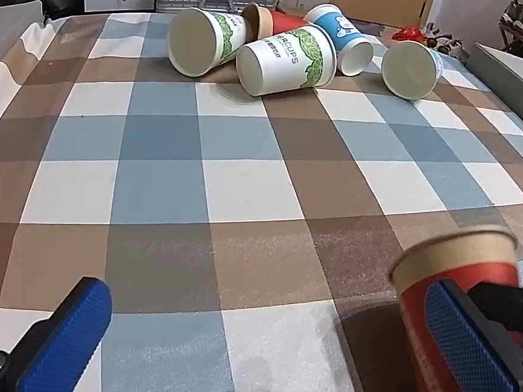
Prompt: Imagine a barrier running down the right edge of the frame. Which would be nearer to it sideways, the red cup at (470,256) or the green-printed cup at (299,58)?
Response: The red cup.

Prompt: If someone viewed this photo upside down, would the green-printed cup at (299,58) look higher than the red cup at (470,256) to them?
Response: No.

Prompt: If a robot misplaced the green-printed cup at (299,58) onto the red cup at (470,256)'s location, which direction in the image fixes it, right or left?
Response: Left.

Prompt: Suppose both were swapped for identical balls at the same spots. Which ball would appear larger, the green-printed cup at (299,58) or the red cup at (470,256)?
Response: The red cup.

